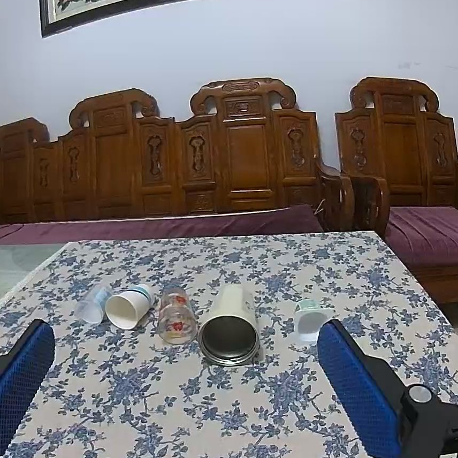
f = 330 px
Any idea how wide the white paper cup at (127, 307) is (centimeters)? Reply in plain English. The width of the white paper cup at (127, 307) is 6.1 centimeters.
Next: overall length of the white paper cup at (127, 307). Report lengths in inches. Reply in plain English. The longest visible dimension of the white paper cup at (127, 307) is 3.9 inches.
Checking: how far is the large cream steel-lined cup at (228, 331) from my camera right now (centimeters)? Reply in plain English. Along the camera's viewing axis, the large cream steel-lined cup at (228, 331) is 49.7 centimeters out.
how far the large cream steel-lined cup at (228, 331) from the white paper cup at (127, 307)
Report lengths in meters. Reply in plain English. Taking depth into account, the large cream steel-lined cup at (228, 331) and the white paper cup at (127, 307) are 0.196 meters apart.
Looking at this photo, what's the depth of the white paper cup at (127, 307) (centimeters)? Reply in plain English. Seen from the camera, the white paper cup at (127, 307) lies at a depth of 58.6 centimeters.
